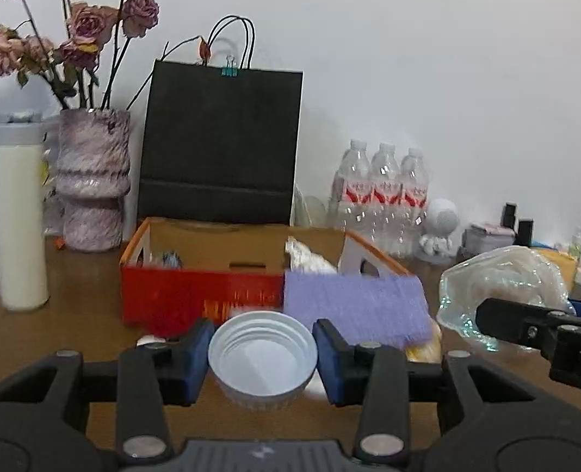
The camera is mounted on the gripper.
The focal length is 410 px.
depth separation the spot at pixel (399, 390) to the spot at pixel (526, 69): 743 mm.
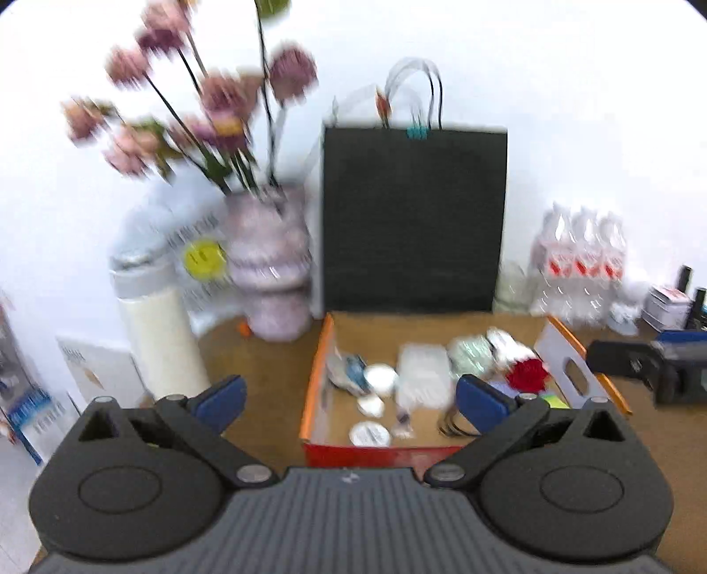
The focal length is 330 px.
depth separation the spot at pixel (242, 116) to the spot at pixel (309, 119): 163 mm.
